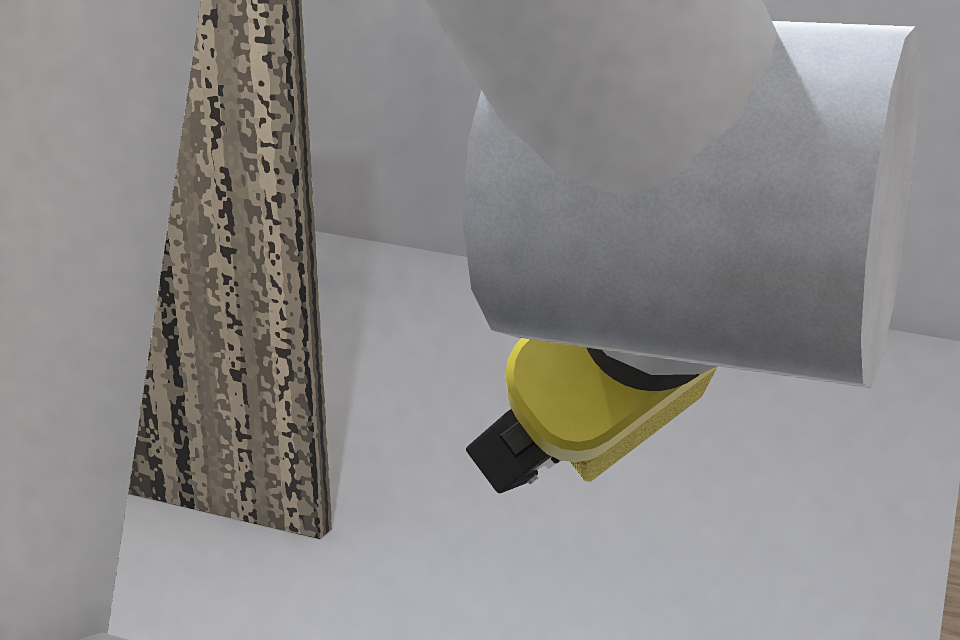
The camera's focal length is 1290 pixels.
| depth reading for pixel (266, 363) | 2.4 m |
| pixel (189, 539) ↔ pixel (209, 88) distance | 0.9 m |
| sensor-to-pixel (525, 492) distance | 2.6 m |
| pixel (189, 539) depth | 2.5 m |
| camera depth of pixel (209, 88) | 2.2 m |
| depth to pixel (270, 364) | 2.4 m |
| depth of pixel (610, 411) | 0.4 m |
